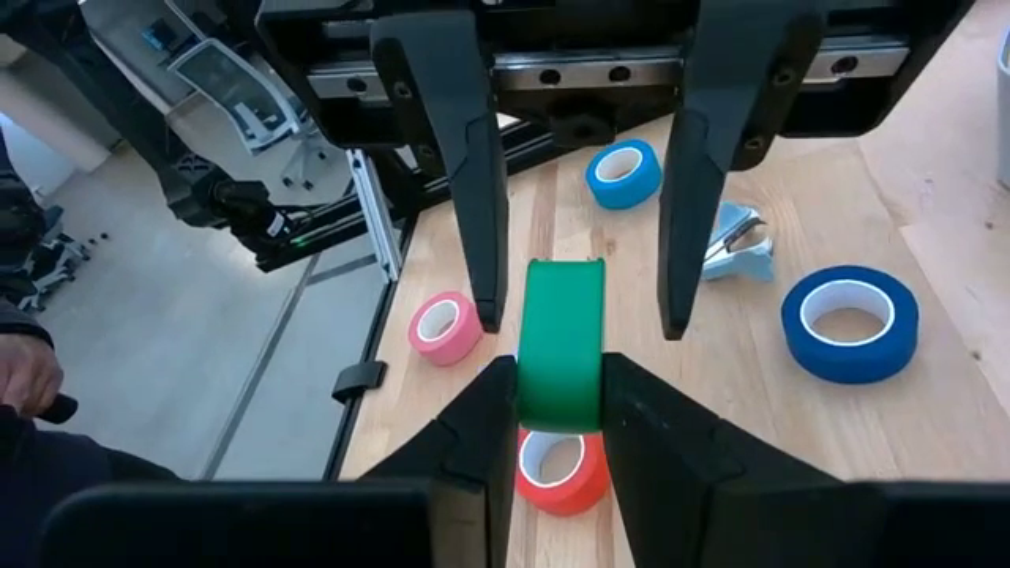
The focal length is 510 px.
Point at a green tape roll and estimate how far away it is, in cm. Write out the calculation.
Pixel: (561, 352)
Edges: (557, 431), (563, 260)
Size in the image = sqrt((563 - 557)^2 + (431 - 260)^2) = 171 px
True size: about 3.7 cm
Depth = focal length * true size / size in the image = 510 * 3.7 / 171 = 11.0 cm
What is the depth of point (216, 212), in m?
0.643
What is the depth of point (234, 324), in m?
2.622
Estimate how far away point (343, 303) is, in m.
2.214
